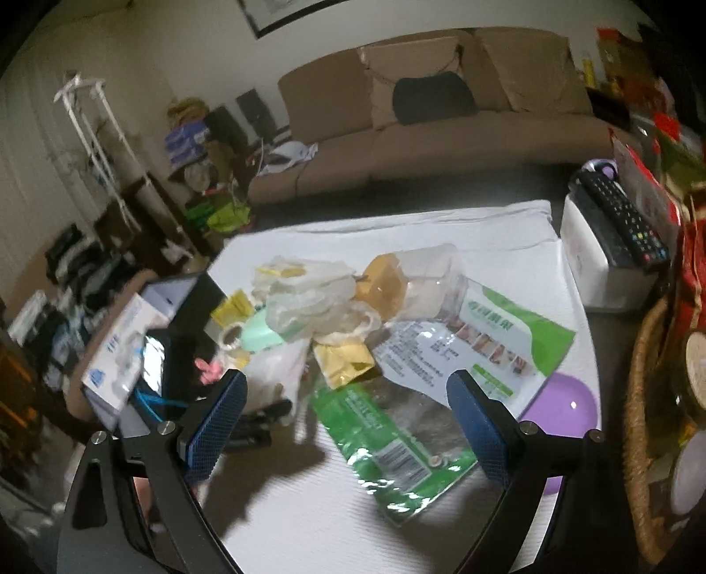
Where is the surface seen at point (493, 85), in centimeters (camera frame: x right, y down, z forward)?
(75.2, -106.1, 92.5)

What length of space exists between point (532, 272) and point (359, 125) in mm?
1331

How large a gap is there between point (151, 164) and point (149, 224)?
0.53m

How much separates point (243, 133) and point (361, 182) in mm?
1367

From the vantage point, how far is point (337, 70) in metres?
1.15

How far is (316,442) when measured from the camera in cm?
29.2

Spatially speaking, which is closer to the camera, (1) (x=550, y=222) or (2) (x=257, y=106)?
(1) (x=550, y=222)

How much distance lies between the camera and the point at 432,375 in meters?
0.28

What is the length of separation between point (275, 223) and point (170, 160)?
1.28 metres

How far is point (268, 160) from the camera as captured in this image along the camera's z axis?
117.9 cm

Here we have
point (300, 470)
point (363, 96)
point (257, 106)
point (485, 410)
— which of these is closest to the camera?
point (485, 410)

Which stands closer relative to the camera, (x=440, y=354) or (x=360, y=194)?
(x=440, y=354)

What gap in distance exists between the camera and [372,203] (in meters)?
1.06

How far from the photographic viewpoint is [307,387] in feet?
1.01

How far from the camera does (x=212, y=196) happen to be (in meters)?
1.44

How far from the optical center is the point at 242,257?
67.8 centimetres

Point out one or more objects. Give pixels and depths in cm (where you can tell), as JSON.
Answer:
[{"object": "brown sofa", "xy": [441, 133], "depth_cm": 90.8}, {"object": "purple lid", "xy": [561, 411], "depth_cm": 19.7}, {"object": "clear jar", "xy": [419, 283]}, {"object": "box", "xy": [133, 340], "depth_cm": 47.7}, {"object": "white cloth", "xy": [353, 495], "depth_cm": 23.3}, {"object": "green packet", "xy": [388, 437], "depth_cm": 23.8}]

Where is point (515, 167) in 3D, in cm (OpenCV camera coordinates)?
(61.1, -45.5, 76.3)
